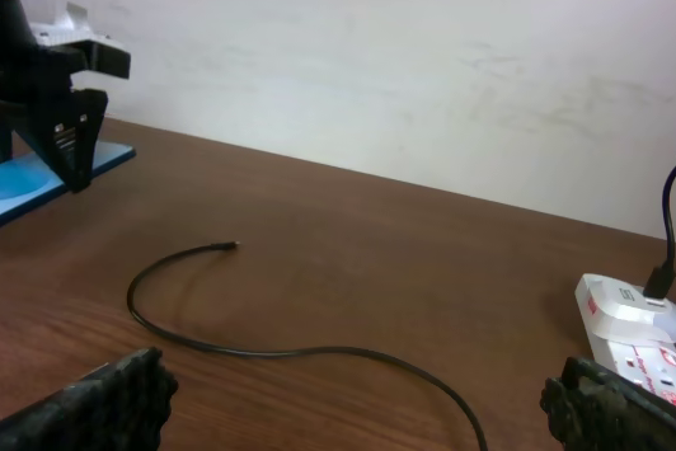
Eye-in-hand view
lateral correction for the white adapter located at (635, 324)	right
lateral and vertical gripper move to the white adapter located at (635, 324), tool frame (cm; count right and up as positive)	21.3, -13.8
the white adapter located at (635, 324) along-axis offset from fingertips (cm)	19.0
